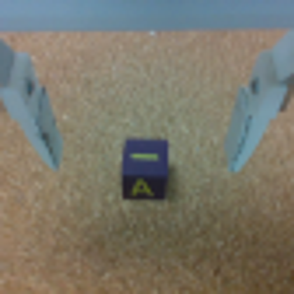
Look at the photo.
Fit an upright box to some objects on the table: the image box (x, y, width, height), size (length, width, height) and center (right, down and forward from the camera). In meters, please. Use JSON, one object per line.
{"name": "purple cube", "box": [122, 140, 46, 60], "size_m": [0.033, 0.033, 0.034], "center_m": [-0.002, 0.019, 0.285]}

